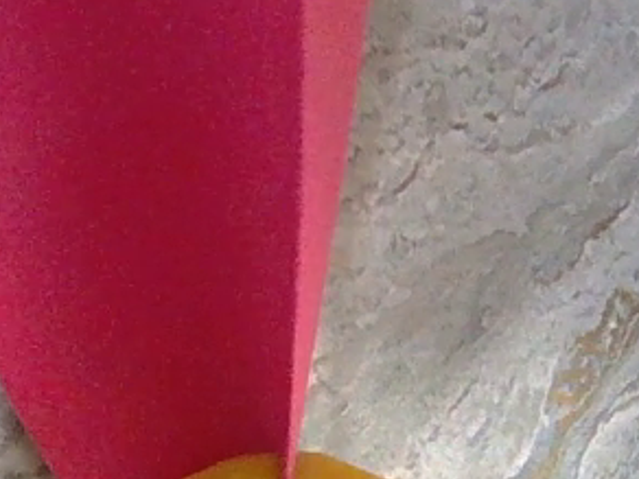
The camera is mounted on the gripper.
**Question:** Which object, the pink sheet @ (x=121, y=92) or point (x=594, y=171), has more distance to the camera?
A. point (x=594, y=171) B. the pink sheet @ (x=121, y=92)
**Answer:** A

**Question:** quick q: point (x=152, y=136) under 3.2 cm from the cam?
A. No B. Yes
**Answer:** A

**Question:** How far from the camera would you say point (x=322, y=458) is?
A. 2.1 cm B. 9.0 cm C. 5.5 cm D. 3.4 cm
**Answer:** B

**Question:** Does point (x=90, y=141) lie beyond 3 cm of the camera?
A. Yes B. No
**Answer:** A

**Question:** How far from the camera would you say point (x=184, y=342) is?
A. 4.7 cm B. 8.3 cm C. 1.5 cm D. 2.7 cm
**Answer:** B

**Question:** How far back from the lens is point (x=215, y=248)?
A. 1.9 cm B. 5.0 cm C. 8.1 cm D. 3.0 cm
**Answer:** C

